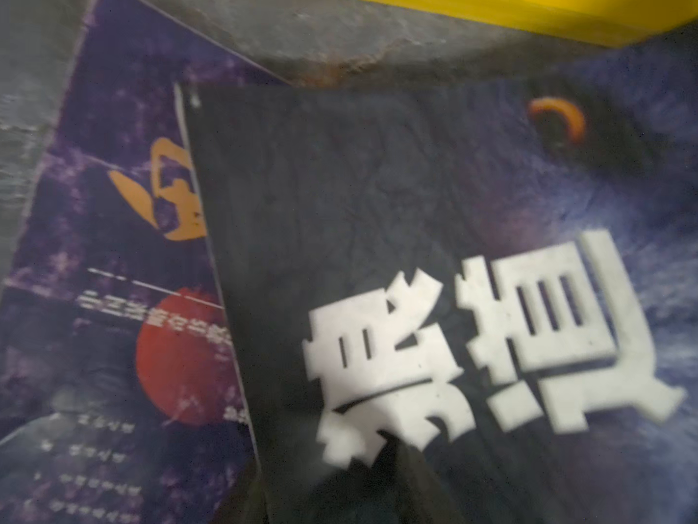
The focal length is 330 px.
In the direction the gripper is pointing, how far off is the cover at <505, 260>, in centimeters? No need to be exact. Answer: 3 cm
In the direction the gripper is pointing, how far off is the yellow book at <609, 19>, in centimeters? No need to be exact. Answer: 10 cm
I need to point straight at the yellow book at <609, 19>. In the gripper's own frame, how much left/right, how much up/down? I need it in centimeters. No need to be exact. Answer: right by 12 cm, up by 12 cm
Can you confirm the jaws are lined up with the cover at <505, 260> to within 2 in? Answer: nope
